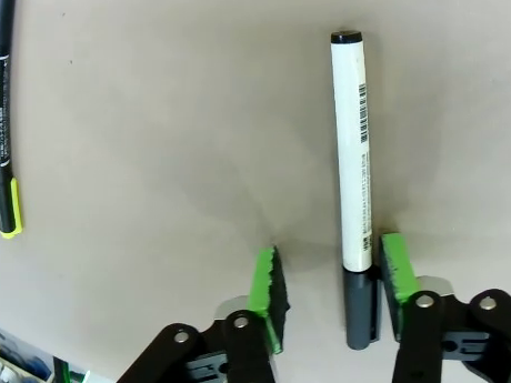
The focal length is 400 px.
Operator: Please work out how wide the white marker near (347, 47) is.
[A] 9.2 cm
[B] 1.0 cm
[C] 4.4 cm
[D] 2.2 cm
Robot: [B]
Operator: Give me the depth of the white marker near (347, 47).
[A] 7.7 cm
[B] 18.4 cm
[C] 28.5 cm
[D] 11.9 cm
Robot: [D]
